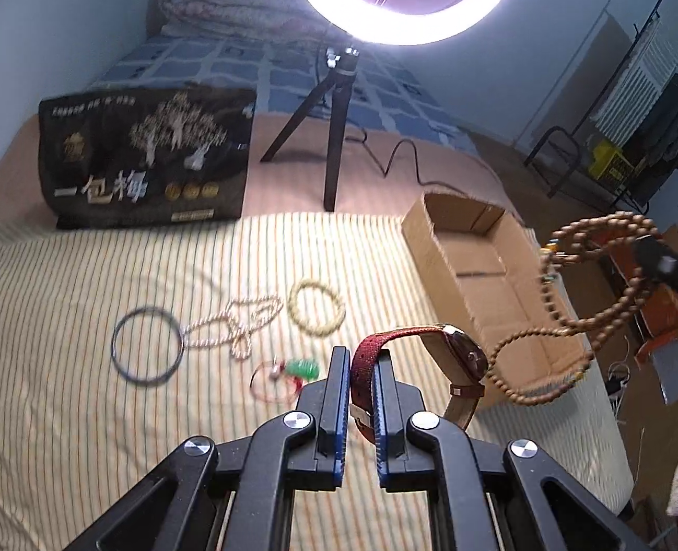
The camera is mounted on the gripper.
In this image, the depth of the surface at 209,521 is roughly 2.0 inches.
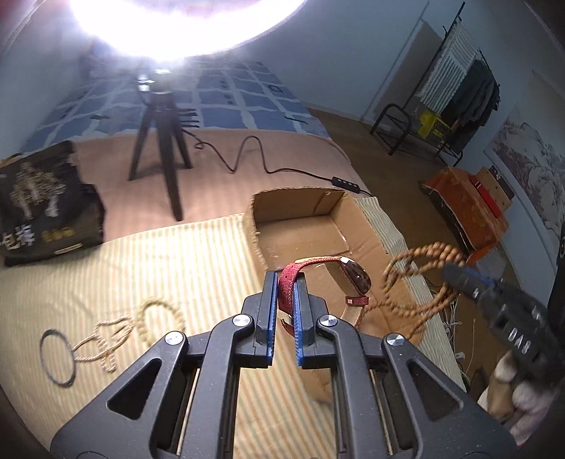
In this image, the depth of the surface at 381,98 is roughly 66.5 inches.
